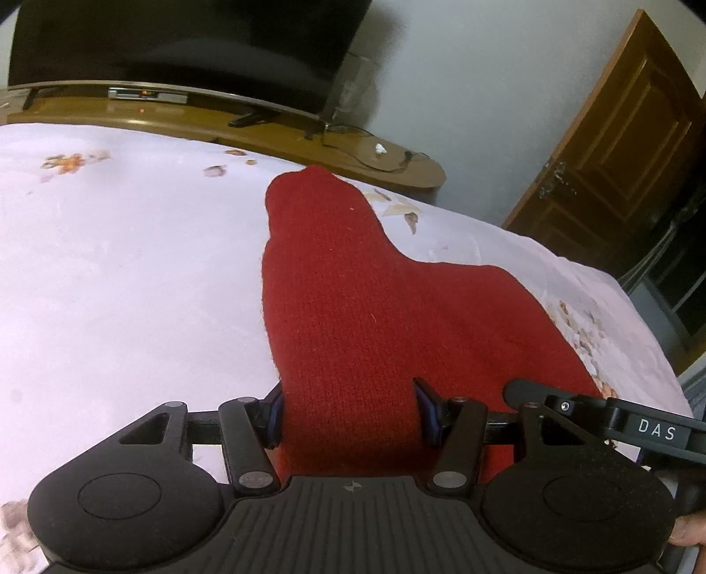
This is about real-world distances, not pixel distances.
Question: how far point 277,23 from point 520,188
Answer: 121.1cm

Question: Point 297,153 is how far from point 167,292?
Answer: 61.4cm

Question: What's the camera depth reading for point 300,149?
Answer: 77.4cm

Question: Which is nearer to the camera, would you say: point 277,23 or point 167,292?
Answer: point 167,292

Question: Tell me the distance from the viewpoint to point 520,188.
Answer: 131.9cm

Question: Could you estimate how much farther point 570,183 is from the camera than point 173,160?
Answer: 75.1cm

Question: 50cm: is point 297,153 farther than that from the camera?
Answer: yes

